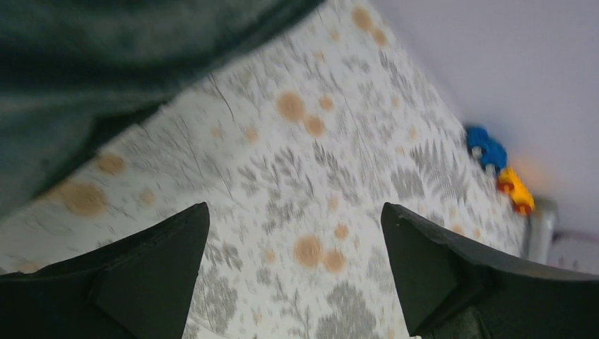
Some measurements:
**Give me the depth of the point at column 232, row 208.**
About 337 millimeters.

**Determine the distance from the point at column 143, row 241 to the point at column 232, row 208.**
About 245 millimeters.

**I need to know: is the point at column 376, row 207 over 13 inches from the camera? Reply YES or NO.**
YES.

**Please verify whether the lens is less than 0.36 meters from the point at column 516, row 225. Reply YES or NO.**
NO.

